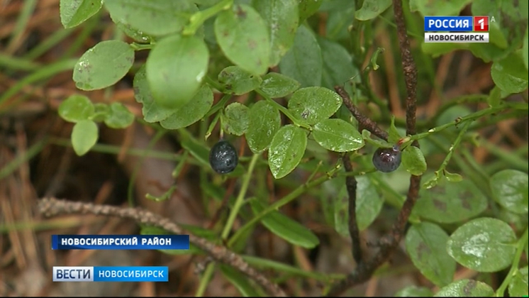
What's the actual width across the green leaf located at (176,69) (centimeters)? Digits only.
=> 1.5
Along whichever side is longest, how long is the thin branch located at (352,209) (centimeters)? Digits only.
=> 3.1
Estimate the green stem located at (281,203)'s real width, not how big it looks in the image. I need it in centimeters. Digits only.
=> 0.2
